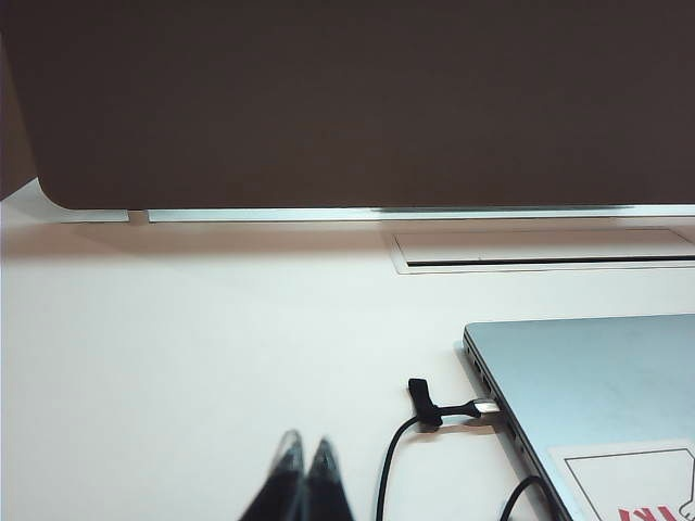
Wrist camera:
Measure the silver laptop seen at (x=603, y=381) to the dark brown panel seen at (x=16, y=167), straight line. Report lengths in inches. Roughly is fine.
31

